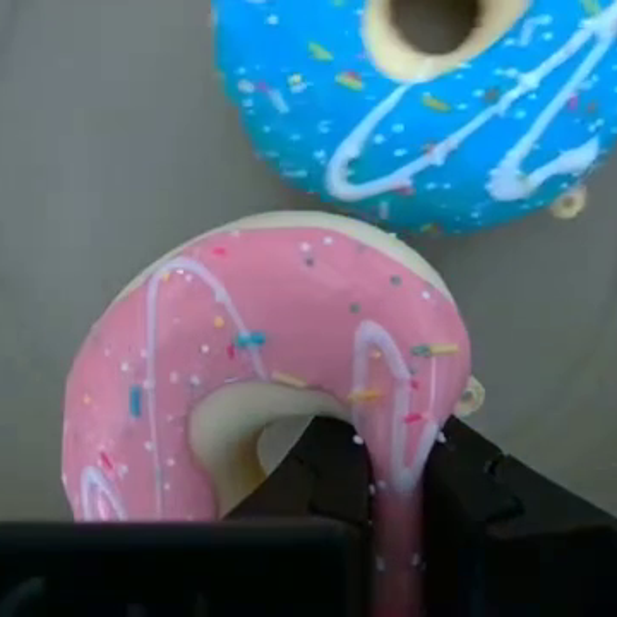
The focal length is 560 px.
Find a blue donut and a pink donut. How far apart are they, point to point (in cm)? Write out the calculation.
Blue donut: at (444, 148), depth ≈ 9.3 cm
Pink donut: at (292, 317), depth ≈ 8.1 cm
Gap across the image ≈ 3.8 cm
Depth gap = 9.3 − 8.1 = 1.2 cm
Total distance = √(gap across the image² + depth gap²) = √(3.8² + 1.2²) = 4.0 cm
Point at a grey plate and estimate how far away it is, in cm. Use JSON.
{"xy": [14, 125], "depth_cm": 12.2}
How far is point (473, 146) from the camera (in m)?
0.093
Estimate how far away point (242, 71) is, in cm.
9.2
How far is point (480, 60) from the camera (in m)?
0.091
